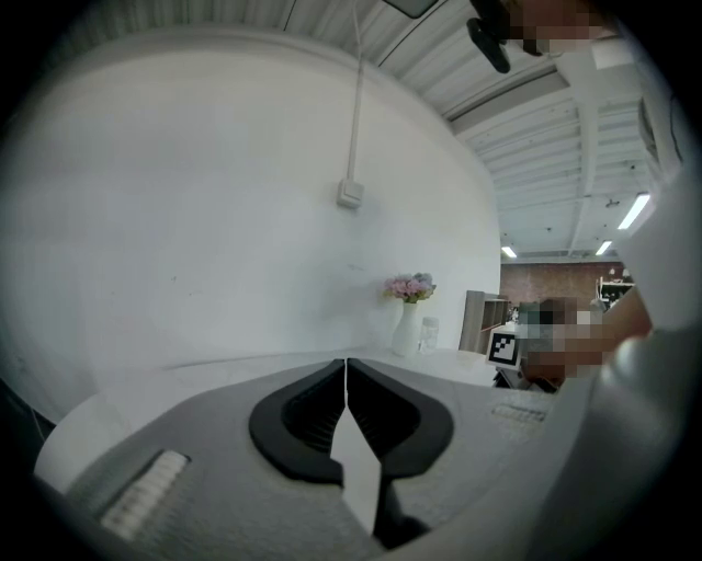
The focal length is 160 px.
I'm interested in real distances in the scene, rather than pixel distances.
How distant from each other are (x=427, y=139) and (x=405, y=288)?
106.1 cm

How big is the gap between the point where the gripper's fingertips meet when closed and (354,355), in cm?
49.5

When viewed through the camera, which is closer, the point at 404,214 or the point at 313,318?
the point at 313,318

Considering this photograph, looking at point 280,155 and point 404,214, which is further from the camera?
point 404,214

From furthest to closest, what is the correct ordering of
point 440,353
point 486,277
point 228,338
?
1. point 486,277
2. point 440,353
3. point 228,338

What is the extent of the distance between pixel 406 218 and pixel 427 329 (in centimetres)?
50.6

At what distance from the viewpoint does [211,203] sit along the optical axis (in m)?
0.39

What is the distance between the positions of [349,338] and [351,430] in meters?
0.38

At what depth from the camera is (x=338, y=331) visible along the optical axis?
0.59m

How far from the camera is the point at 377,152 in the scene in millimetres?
658

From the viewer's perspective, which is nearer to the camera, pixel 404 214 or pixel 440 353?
pixel 440 353

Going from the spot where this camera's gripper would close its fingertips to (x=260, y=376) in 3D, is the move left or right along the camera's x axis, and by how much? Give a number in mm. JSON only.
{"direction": "left", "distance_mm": 221}

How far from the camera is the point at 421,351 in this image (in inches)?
23.30

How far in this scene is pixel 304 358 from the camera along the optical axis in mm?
483

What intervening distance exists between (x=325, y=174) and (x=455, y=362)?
84.4 centimetres

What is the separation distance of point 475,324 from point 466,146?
5.650 ft

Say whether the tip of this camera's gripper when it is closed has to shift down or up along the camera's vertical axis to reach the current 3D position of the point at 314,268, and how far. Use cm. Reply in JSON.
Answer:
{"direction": "up", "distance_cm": 8.3}

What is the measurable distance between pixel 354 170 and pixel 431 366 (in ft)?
2.60

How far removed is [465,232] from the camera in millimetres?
1038

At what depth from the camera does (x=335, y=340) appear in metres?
0.58

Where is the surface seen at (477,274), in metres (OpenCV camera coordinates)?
(1.072, -0.028, 1.150)

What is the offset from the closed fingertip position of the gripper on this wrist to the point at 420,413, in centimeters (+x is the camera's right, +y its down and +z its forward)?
(2.0, -0.1, -6.0)

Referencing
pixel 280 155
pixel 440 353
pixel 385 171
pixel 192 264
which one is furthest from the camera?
pixel 385 171

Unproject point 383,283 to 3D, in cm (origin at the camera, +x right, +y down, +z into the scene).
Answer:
(15.3, 2.2, 67.7)

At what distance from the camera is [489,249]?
1.32 metres

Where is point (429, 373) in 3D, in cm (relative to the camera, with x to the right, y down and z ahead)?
(25.7, 29.7, 44.3)

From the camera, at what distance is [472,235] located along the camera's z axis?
109.7 centimetres
